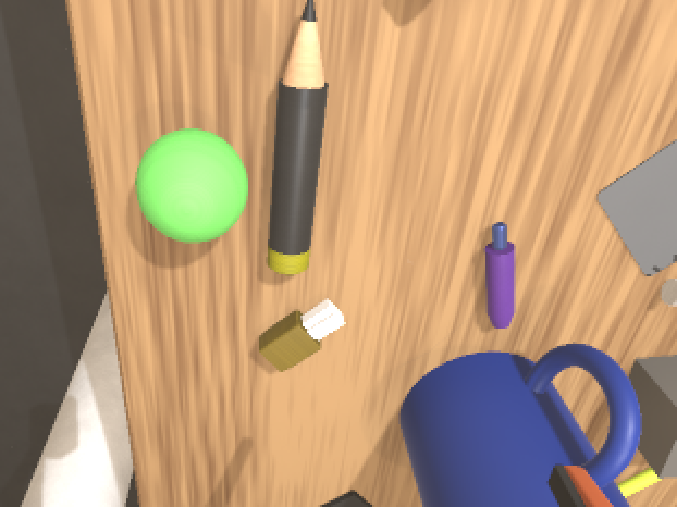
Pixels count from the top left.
Q: The mug at (499, 473) — depth? Give it in inches. Leave out the unit.
A: 8.8
Q: The marker at (297, 151) — depth? Give it in inches. Leave out the unit.
A: 8.1
Q: The plug at (299, 336) — depth? Give it in inches. Leave out the unit.
A: 9.8
Q: The point at (96, 431) — depth? Give it in inches. Leave out the unit.
A: 20.3
Q: The ball at (192, 186) — depth? Give it in inches. Leave out the unit.
A: 7.2
Q: The point at (142, 18) — depth? Give it in inches. Leave out the unit.
A: 7.6
Q: What's the distance between the ball at (192, 186) and the marker at (297, 151)? Give it in inches. Leave out the unit.
A: 1.6
